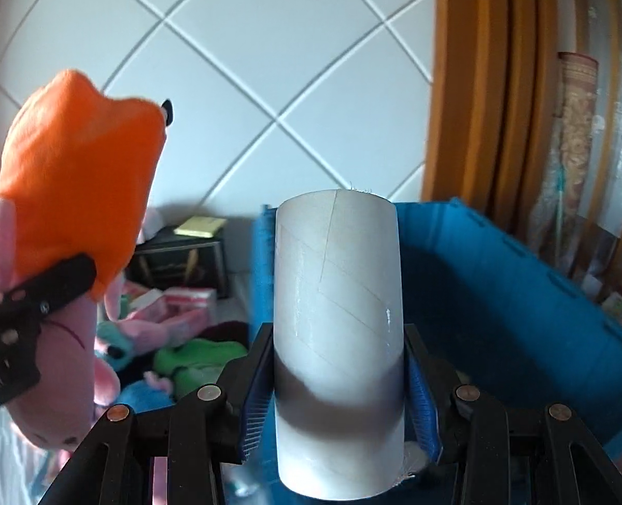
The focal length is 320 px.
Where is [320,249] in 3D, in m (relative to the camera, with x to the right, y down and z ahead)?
(0.003, -0.001, 0.100)

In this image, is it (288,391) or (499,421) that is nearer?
(499,421)

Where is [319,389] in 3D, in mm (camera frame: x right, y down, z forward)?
(2, 41, 91)

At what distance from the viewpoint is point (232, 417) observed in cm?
7.0

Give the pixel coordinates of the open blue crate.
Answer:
(527, 288)

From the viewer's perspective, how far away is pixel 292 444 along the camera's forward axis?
94 millimetres

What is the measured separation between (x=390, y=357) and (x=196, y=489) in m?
0.070

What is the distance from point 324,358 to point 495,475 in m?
0.059

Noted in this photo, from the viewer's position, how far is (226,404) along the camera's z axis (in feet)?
0.240

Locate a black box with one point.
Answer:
(180, 257)

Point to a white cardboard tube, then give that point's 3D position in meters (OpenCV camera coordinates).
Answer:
[338, 309], at (0.008, 0.017, 0.094)

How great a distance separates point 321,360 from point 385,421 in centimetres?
3.0

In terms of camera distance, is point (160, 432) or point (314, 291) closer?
point (160, 432)

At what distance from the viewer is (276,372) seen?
10.2 cm

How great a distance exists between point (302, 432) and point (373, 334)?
40 mm

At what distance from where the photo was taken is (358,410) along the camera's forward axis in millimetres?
89

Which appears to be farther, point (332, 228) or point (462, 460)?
point (332, 228)

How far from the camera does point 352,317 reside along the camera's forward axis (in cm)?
9.4

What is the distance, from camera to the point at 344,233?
0.100m

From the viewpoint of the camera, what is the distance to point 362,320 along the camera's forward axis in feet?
0.309
